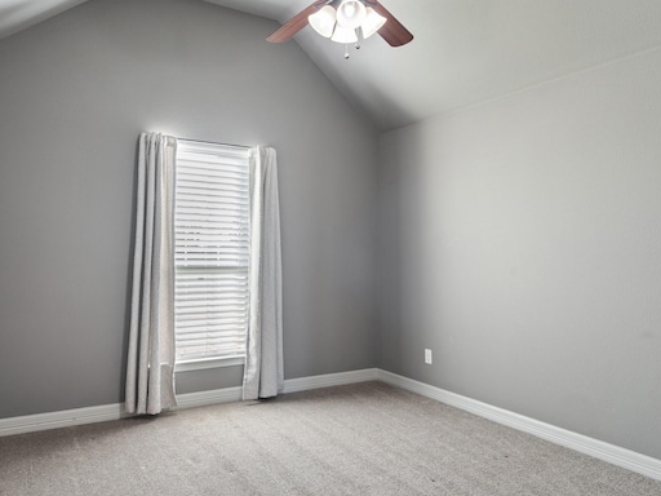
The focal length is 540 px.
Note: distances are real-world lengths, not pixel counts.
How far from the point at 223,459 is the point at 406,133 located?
3.22 meters

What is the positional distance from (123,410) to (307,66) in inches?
131

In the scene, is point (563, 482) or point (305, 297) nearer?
point (563, 482)

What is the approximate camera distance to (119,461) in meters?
3.23

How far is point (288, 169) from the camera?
4874mm

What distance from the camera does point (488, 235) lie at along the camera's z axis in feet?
13.7

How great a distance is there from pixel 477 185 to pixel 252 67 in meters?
2.17

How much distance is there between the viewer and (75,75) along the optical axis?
3.94 metres

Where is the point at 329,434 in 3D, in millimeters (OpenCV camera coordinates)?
(-4, 1300, 3743)

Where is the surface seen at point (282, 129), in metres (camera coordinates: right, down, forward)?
(-0.43, -1.06, 4.84)

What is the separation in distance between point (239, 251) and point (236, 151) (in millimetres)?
849

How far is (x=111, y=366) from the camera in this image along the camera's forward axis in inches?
159

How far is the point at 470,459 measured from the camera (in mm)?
3308

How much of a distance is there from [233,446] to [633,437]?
8.06 ft

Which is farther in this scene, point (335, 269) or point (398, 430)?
point (335, 269)

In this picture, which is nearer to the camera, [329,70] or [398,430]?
[398,430]

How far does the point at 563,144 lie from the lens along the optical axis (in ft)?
11.9

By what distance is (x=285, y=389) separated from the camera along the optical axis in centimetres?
481

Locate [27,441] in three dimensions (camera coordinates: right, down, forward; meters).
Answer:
(-2.01, 1.28, 3.55)

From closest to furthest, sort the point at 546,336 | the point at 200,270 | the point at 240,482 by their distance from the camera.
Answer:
the point at 240,482, the point at 546,336, the point at 200,270

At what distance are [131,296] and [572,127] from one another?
132 inches

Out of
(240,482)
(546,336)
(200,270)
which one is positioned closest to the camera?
(240,482)

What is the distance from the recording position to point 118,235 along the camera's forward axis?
4.07m
